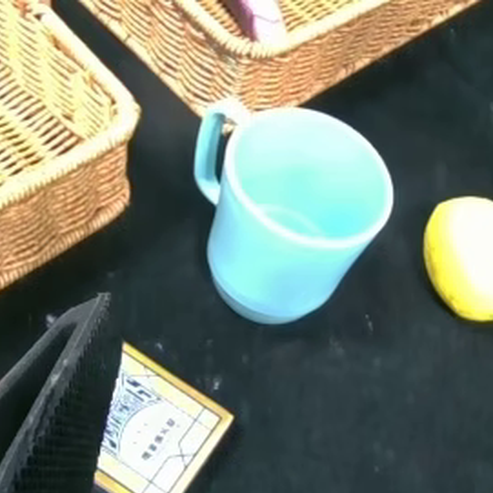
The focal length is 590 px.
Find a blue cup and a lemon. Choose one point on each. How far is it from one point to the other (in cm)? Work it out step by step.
Blue cup: pixel (302, 193), depth: about 32.1 cm
Lemon: pixel (484, 261), depth: about 34.0 cm
Offset in the image plane: about 11.1 cm
Depth offset = 34.0 - 32.1 = 1.9 cm
Straight-line distance = sqrt(offset in the image plane^2 + depth offset^2) = sqrt(11.1^2 + 1.9^2) = 11.3 cm
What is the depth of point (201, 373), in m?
0.310
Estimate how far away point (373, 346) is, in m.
0.345
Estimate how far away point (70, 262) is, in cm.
31.9
